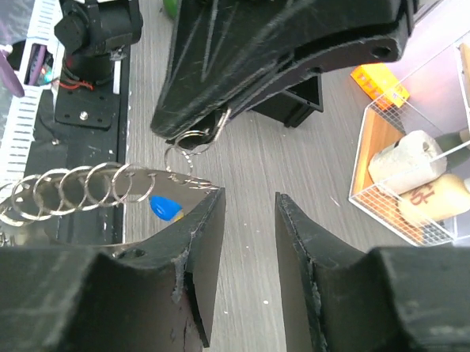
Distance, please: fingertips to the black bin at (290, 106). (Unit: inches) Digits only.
17.5
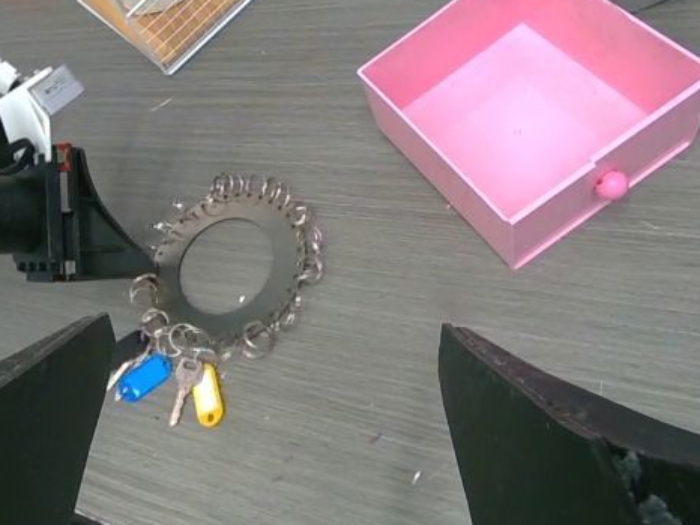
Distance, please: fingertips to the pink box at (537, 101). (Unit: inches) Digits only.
14.9
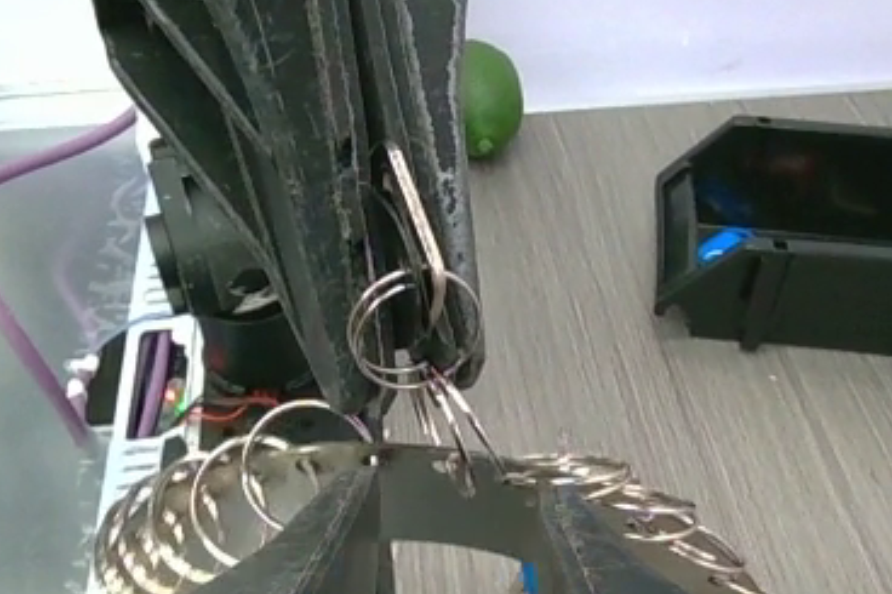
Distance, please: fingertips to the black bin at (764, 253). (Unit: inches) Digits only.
14.6
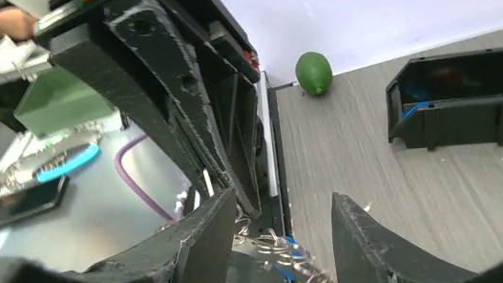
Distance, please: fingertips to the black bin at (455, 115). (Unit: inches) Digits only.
15.3
